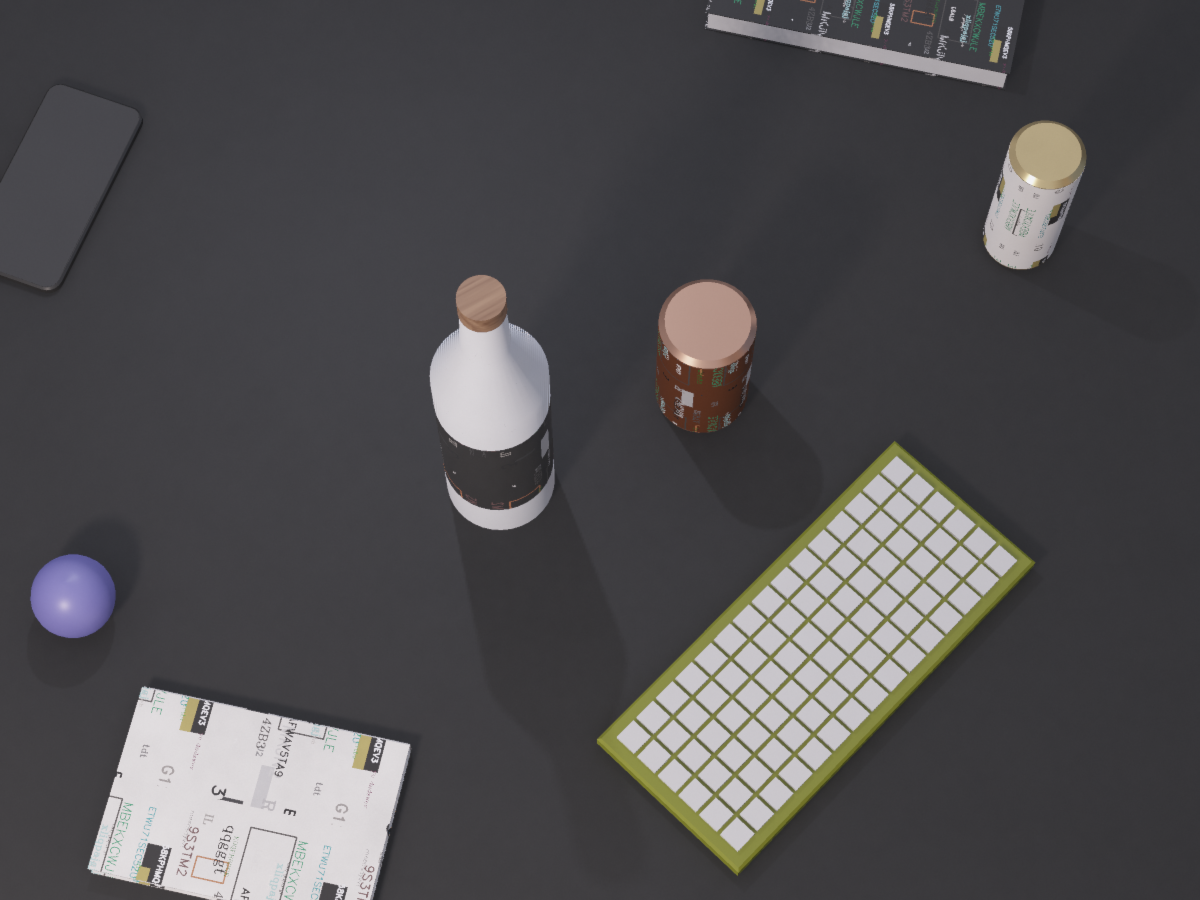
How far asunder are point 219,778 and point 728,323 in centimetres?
45.7

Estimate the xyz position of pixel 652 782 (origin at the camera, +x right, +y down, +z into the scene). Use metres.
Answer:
(0.035, 0.222, 1.662)

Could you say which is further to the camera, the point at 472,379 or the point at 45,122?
the point at 45,122

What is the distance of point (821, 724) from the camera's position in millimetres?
1677

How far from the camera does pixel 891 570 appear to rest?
67.47 inches

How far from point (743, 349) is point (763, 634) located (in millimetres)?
196

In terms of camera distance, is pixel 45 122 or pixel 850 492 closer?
pixel 850 492

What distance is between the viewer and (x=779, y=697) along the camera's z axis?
1.68m

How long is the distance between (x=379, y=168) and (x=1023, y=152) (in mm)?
476

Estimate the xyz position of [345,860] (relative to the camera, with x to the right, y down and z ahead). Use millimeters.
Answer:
(-168, 271, 1644)

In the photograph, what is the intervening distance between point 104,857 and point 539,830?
0.29 m

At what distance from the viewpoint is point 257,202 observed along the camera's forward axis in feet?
6.03

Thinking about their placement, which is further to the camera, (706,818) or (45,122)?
(45,122)

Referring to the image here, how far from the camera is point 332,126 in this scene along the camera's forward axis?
6.108 ft

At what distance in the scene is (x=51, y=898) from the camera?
1.65m

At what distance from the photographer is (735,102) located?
1.87m

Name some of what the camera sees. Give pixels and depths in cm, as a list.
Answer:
- book (248,804): 165.8 cm
- bottle (493,412): 156.0 cm

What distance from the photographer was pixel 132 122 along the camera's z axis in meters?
1.85
